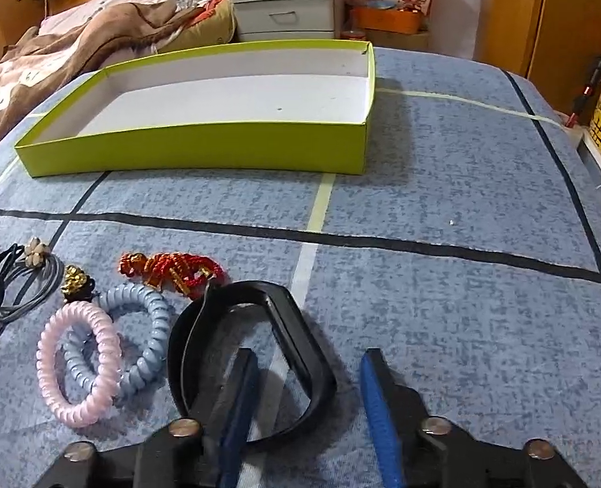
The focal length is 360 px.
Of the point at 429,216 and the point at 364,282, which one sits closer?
the point at 364,282

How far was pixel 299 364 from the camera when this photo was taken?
111mm

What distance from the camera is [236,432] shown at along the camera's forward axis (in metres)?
0.079

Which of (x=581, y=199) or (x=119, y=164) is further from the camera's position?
(x=119, y=164)

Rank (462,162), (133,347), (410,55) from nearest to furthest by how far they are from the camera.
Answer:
(133,347), (462,162), (410,55)

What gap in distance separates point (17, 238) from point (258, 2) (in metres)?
1.270

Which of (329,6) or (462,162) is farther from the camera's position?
(329,6)

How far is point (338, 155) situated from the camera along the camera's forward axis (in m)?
0.184

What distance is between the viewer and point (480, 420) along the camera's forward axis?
3.95 inches

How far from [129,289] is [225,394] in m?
0.077

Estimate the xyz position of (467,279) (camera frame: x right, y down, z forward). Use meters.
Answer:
(0.071, 0.014, 0.140)

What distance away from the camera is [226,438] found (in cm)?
7.4

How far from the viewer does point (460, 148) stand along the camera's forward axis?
20.5 centimetres

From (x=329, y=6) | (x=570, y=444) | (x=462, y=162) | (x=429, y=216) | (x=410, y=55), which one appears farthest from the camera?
(x=329, y=6)

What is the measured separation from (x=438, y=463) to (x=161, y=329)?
0.108 meters

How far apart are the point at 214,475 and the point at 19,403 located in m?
0.121

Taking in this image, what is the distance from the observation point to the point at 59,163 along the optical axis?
8.49 inches

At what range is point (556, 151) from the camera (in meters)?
0.203

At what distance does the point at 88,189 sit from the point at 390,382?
0.218m

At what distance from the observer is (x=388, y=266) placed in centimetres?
14.8

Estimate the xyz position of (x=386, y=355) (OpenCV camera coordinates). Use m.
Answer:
(0.031, 0.040, 0.122)

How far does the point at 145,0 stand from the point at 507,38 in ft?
4.609

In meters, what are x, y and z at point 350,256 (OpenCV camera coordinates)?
(0.022, 0.005, 0.154)
